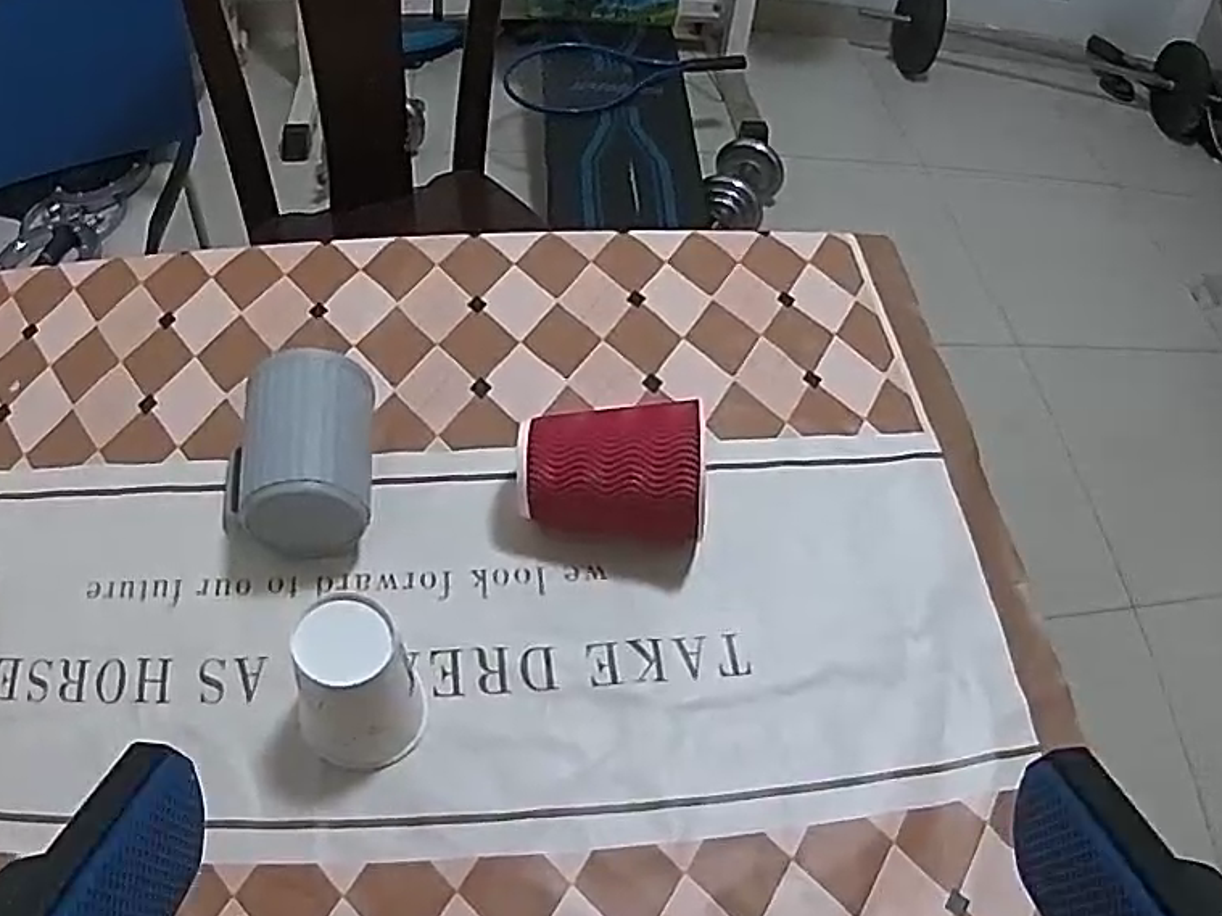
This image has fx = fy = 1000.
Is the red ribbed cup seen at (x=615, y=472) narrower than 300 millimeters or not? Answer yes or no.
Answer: Yes.
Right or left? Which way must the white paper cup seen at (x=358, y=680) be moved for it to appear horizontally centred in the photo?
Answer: Right.
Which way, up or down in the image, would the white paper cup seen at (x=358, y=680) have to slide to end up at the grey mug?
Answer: Up.
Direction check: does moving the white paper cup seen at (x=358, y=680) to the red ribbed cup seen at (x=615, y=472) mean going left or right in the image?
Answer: Right.
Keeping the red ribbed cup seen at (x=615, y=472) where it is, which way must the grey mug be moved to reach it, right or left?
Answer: Right.
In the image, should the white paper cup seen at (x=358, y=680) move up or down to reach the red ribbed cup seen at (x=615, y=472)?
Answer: Up.
